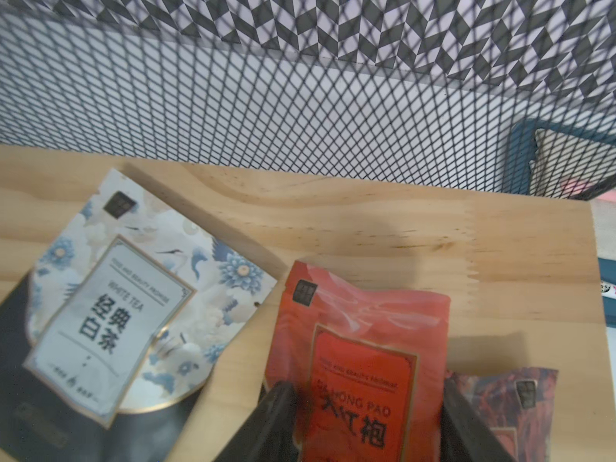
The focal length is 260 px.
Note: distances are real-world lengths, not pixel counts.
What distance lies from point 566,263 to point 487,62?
0.298 metres

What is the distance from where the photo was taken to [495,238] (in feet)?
0.366

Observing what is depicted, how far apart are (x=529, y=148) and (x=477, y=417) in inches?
14.65

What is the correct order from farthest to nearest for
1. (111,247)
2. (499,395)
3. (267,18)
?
(267,18), (111,247), (499,395)

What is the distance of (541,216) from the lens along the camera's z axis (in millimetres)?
113

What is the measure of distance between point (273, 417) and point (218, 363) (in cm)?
3.7

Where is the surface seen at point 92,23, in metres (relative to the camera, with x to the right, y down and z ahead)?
(-0.241, -0.220, 0.338)

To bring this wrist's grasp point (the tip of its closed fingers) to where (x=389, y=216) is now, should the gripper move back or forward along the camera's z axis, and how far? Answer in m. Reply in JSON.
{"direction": "forward", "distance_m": 0.023}

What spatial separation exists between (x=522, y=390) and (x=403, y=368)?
0.196 feet

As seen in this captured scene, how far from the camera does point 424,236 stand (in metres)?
0.113

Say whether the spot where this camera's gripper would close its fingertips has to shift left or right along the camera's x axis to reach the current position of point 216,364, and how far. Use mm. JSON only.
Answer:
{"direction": "left", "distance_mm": 47}

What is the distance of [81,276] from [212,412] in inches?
2.75

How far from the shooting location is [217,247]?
0.355 ft

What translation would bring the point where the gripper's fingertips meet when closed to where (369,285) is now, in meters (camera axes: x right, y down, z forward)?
(0.014, -0.032, 0.017)

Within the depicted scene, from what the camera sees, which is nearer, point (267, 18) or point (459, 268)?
point (459, 268)

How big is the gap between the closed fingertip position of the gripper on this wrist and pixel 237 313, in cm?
4.7

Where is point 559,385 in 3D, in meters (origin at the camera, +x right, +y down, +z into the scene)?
(0.109, 0.063, 0.097)

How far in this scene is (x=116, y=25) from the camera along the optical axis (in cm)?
33.7

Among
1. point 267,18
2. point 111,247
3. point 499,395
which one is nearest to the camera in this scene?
point 499,395

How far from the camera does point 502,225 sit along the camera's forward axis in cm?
11.3

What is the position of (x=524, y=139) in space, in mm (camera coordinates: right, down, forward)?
(283, -112, 308)

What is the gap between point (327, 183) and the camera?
0.119 m

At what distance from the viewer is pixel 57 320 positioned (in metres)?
0.107

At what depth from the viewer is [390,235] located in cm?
11.4

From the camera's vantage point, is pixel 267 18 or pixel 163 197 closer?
pixel 163 197

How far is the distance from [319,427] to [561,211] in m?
0.142

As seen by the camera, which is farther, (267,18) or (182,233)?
(267,18)
